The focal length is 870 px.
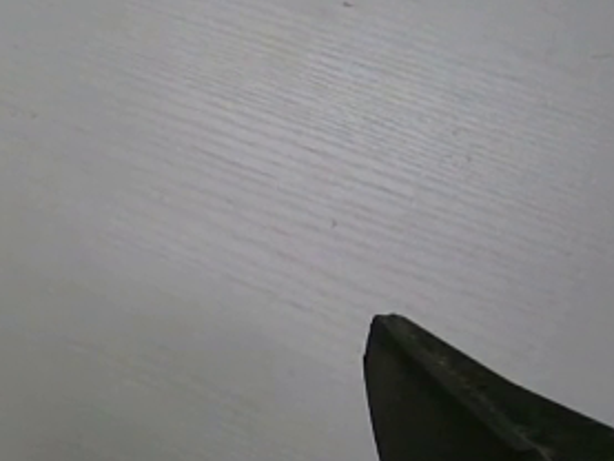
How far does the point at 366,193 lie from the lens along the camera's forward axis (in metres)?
0.335

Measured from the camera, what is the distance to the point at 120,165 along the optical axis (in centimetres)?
32.4

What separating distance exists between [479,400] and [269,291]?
0.732 ft

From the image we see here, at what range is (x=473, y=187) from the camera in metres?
0.341

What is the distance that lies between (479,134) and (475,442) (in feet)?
0.827

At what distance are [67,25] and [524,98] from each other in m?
0.176

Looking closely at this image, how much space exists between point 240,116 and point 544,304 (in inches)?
5.21

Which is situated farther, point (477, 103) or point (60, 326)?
point (477, 103)

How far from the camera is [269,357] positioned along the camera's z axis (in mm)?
325

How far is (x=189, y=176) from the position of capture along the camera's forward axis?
1.073ft

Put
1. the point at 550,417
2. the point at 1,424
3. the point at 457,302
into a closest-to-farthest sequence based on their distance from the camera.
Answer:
the point at 550,417, the point at 1,424, the point at 457,302

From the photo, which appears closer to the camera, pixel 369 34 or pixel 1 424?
pixel 1 424

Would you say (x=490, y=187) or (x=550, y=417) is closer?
(x=550, y=417)

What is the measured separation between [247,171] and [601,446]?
0.246 metres

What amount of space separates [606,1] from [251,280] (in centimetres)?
17.3

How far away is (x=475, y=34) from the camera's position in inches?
13.66

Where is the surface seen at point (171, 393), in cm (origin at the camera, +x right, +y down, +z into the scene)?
(-5.0, 6.0, 31.8)

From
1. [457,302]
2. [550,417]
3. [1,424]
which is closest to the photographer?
[550,417]

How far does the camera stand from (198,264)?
324 mm

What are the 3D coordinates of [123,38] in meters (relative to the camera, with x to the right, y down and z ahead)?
(-0.071, -0.074, 0.328)

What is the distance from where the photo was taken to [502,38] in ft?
1.143

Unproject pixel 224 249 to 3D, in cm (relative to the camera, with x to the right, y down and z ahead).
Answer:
(-3.1, 0.7, 32.6)

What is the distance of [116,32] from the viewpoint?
0.328 m
